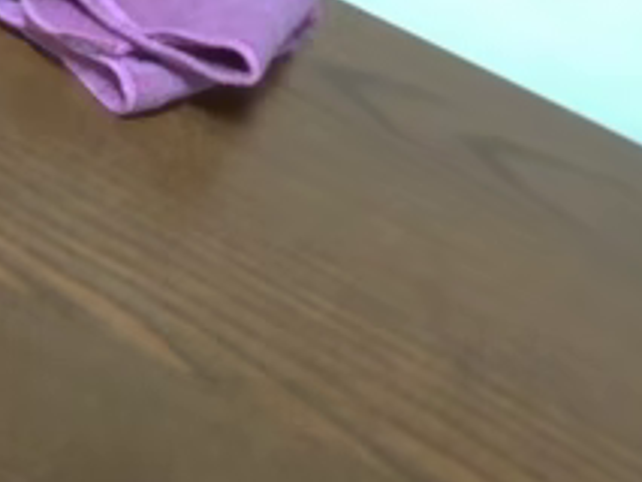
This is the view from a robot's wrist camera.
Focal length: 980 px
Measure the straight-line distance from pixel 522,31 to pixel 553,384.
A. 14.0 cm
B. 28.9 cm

B.

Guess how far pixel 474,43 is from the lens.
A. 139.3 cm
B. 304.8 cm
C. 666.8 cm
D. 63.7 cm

D.

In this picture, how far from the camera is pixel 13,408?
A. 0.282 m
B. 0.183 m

A.

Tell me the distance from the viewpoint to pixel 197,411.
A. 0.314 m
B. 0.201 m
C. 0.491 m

A.

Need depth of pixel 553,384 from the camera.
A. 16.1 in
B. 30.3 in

A.

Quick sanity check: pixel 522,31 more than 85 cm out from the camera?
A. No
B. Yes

A.

